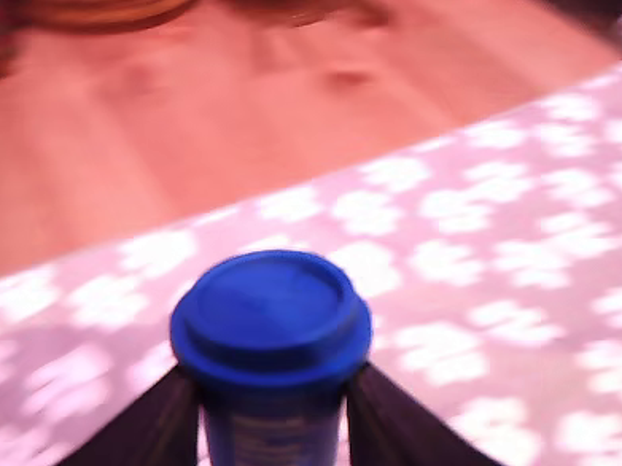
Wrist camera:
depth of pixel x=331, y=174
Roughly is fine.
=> Looks like 40 cm.
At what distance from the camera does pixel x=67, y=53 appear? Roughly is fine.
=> Approximately 47 cm.
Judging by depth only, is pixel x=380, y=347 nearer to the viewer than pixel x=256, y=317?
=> No.
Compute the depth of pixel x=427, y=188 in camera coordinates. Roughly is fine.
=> Pixel x=427, y=188 sits about 40 cm away.
